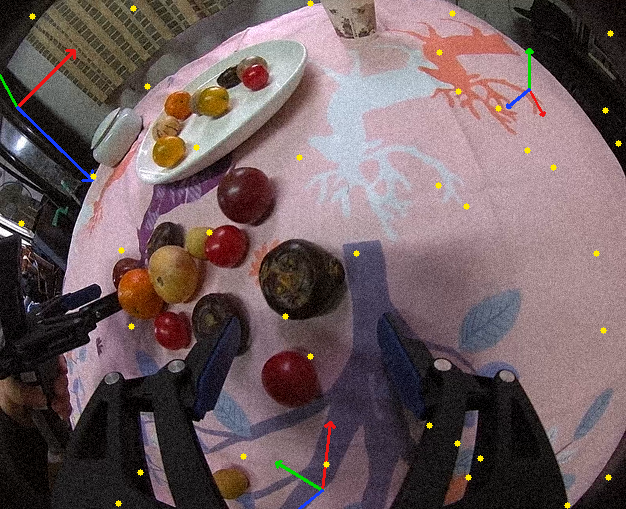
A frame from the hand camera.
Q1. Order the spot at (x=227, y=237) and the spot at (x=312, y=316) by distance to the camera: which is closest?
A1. The spot at (x=312, y=316).

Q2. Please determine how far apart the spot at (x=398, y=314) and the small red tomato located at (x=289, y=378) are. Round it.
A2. ~0.07 m.

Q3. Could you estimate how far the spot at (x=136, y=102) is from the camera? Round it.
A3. ~0.79 m.

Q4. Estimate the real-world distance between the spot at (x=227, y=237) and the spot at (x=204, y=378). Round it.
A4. ~0.10 m.

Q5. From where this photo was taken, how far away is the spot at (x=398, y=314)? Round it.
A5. ~0.12 m.

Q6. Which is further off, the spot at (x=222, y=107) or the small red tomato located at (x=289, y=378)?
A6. The spot at (x=222, y=107).

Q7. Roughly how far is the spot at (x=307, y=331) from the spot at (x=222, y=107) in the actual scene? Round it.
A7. ~0.25 m.

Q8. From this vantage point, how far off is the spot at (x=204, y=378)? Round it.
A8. ~0.07 m.

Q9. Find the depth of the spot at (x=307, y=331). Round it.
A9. ~0.14 m.

